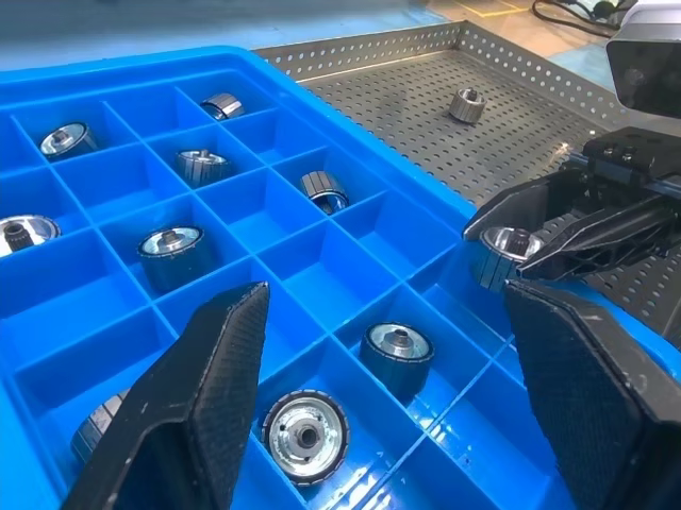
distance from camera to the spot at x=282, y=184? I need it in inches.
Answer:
10 inches.
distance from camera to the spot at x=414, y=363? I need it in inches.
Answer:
8 inches.
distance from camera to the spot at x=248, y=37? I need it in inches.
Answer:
20 inches.
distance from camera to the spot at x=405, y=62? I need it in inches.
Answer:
21 inches.
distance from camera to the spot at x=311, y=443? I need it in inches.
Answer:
7 inches.
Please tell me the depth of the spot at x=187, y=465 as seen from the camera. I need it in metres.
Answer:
0.06 metres.
